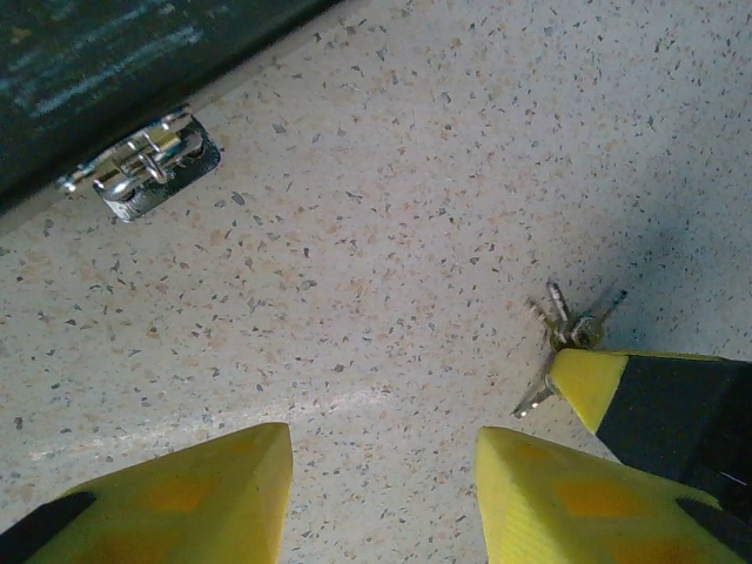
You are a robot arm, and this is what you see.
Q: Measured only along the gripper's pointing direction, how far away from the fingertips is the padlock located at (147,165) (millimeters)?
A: 18 millimeters.
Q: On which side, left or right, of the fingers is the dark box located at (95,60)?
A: Left.
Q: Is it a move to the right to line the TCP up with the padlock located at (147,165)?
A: Nope.
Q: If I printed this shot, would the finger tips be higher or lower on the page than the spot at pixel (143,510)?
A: Higher.
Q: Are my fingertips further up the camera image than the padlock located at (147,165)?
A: Nope.
